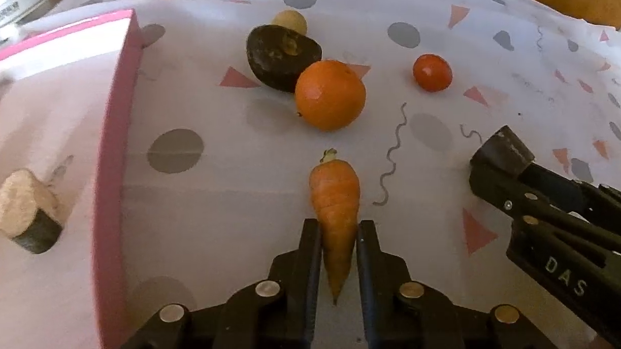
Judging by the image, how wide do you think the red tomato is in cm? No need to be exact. Roughly 3 centimetres.
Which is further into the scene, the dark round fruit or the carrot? The dark round fruit.
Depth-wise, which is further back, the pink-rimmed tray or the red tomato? The red tomato.
